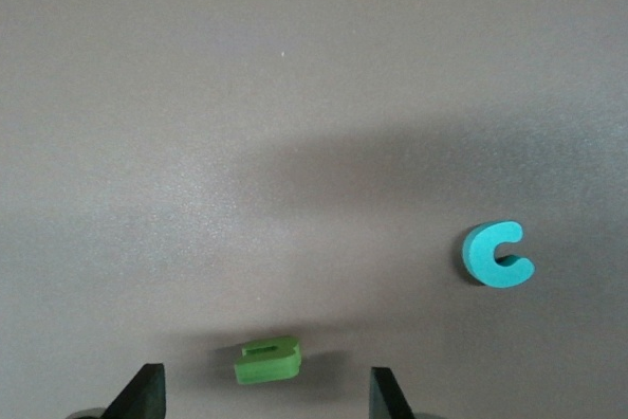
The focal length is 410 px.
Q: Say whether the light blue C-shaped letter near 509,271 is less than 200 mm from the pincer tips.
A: yes
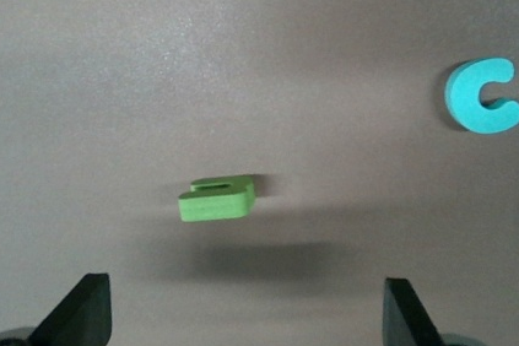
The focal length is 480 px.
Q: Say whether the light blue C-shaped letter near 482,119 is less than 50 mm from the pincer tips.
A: no
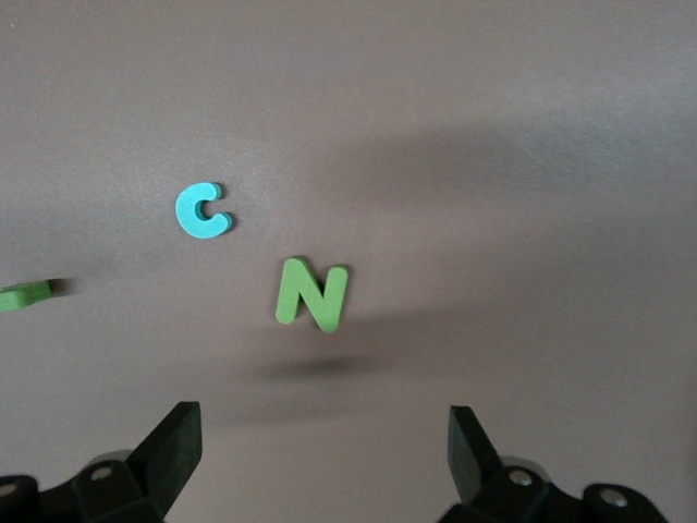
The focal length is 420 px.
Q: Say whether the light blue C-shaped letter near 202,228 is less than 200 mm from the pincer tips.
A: yes
